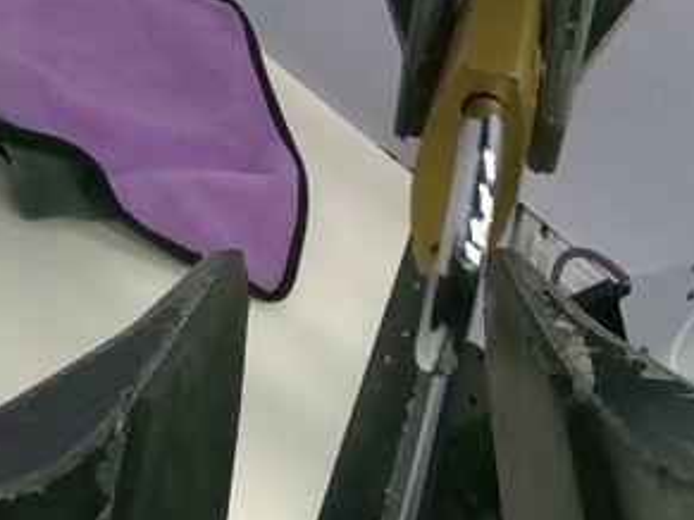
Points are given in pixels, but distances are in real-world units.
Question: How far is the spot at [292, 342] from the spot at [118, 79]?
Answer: It's about 19.1 centimeters.

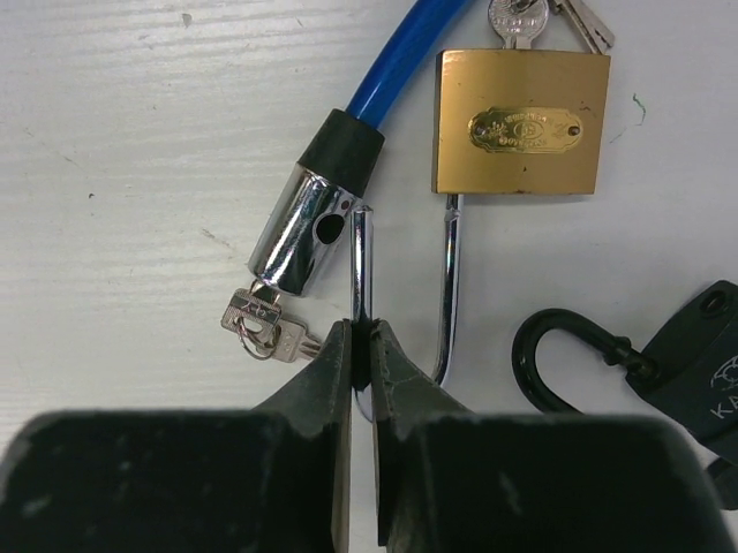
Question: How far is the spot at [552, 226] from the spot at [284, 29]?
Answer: It's about 11.7 centimeters.

